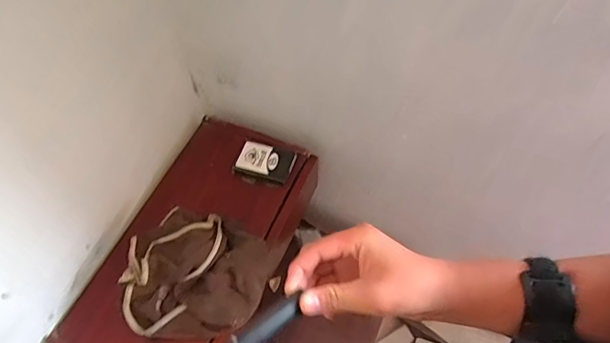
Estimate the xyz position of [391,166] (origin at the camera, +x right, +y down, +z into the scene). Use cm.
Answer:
(14.8, -0.9, 76.1)

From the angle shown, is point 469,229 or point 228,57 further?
point 469,229

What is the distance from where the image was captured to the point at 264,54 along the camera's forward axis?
65.8cm

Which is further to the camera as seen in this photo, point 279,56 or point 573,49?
point 279,56

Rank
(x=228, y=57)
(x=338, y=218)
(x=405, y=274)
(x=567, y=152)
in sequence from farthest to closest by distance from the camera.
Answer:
(x=338, y=218), (x=228, y=57), (x=567, y=152), (x=405, y=274)

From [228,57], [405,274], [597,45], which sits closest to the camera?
[405,274]

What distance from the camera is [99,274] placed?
0.657 m

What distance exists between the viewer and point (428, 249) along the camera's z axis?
880mm

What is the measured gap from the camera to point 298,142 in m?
0.798

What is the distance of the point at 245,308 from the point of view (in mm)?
589

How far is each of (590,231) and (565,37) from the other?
0.378m

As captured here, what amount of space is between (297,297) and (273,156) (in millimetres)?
377

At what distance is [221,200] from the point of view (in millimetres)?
718

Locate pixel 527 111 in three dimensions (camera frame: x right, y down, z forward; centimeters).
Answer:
(28.3, -7.6, 56.6)

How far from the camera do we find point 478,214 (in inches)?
30.29

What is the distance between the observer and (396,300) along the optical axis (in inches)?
14.08

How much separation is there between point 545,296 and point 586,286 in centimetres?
3.1

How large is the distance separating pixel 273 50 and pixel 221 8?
91mm

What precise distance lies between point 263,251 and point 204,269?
0.085 m

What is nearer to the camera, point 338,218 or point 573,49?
point 573,49

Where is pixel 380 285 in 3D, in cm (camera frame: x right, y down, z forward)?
(6.1, 9.3, 36.2)

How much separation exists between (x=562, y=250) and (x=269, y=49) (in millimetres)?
581

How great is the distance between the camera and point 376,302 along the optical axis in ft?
1.173
